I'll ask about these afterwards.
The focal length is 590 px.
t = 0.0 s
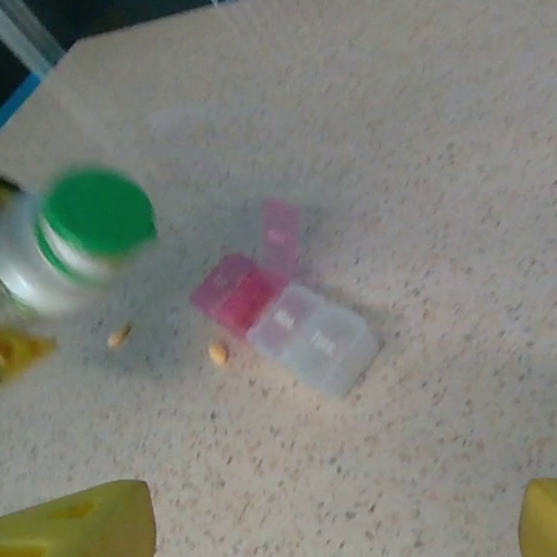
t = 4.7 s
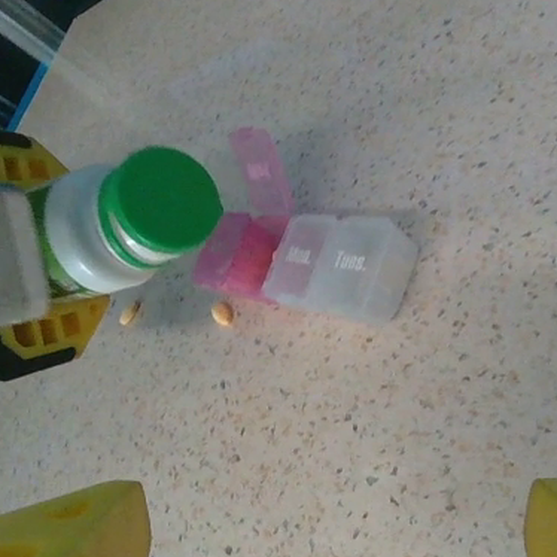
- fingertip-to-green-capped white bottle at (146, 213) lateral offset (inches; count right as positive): -2.5
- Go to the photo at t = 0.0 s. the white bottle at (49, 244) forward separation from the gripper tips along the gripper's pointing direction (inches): 5.1
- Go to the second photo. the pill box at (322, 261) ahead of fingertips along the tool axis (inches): 5.8
